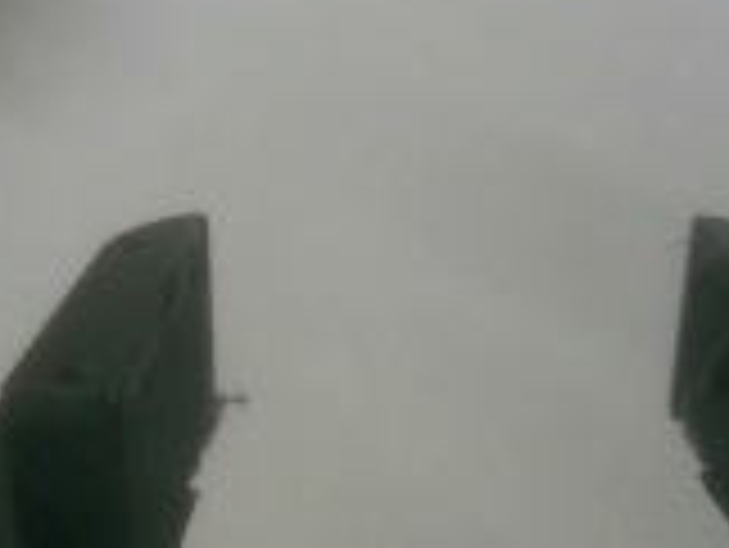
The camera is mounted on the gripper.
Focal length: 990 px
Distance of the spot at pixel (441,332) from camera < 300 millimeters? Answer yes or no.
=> yes
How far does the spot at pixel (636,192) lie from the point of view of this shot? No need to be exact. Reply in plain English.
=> The image puts the spot at pixel (636,192) at a depth of 235 millimeters.
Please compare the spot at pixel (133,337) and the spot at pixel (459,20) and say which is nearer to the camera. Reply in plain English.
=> The nearer to the camera, of the spot at pixel (133,337) and the spot at pixel (459,20), is the spot at pixel (133,337).
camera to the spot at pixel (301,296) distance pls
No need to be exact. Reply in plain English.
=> The spot at pixel (301,296) is at a depth of 249 millimeters.
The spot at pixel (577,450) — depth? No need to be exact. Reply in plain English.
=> The estimated depth of the spot at pixel (577,450) from the camera is 217 millimeters.
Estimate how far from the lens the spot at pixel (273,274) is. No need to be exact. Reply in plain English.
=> The spot at pixel (273,274) is at a depth of 253 millimeters.
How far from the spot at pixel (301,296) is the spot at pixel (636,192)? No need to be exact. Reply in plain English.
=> The straight-line distance between the spot at pixel (636,192) and the spot at pixel (301,296) is 86 millimeters.
